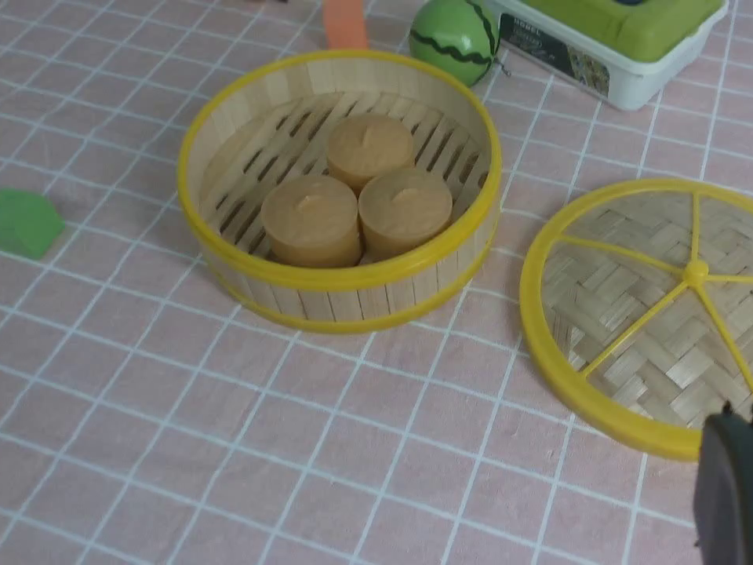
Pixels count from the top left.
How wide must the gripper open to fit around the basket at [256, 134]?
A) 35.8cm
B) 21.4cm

B

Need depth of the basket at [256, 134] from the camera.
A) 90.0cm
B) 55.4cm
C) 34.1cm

B

